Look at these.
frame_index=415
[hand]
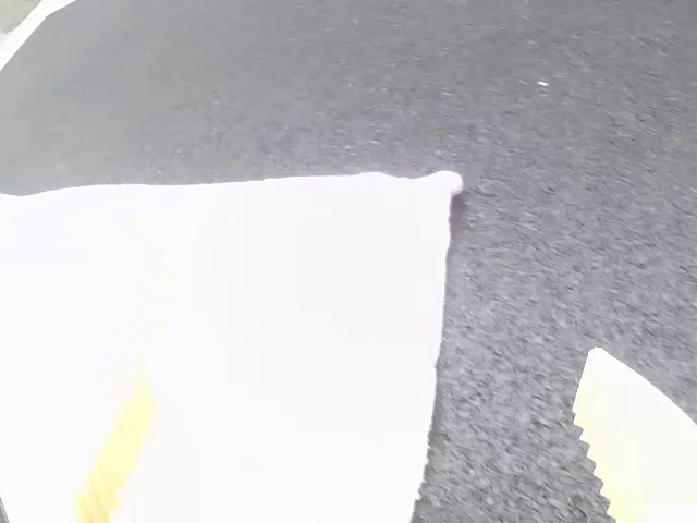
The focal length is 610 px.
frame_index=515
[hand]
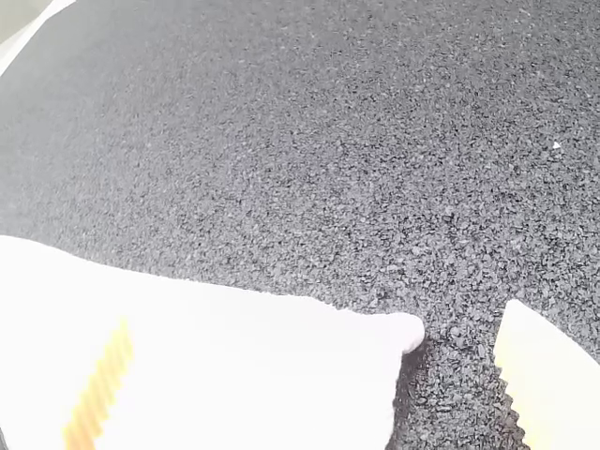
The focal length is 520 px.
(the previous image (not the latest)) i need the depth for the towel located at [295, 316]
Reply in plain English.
Looking through the camera, the towel located at [295, 316] is about 24.0 cm away.
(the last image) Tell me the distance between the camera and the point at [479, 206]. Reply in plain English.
The estimated depth of the point at [479, 206] from the camera is 15.5 cm.
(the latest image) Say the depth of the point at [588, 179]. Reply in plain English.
As far as I can tell, the point at [588, 179] is 14.2 cm from the camera.
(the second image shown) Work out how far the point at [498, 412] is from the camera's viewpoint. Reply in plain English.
The distance from the camera to the point at [498, 412] comes out to 11.8 cm.
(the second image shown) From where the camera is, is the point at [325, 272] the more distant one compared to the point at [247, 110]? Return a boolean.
False
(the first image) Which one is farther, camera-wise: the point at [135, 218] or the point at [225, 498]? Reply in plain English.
For the point at [135, 218] versus the point at [225, 498], the deeper object is the point at [135, 218].
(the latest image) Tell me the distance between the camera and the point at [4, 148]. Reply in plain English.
The distance between the lens and the point at [4, 148] is 39.9 cm.
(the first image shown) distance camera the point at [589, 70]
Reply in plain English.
The range from the camera to the point at [589, 70] is 26.6 cm.
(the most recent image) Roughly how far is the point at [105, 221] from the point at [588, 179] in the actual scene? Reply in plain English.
Taking depth into account, the point at [105, 221] and the point at [588, 179] are 21.5 cm apart.
